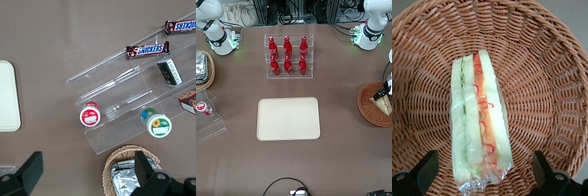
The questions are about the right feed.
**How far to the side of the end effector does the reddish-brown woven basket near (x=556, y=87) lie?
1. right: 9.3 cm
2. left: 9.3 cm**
1

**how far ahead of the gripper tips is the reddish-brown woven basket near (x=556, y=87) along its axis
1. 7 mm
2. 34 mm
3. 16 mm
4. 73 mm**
4

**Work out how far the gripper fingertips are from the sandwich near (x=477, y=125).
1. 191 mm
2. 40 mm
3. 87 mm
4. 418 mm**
2

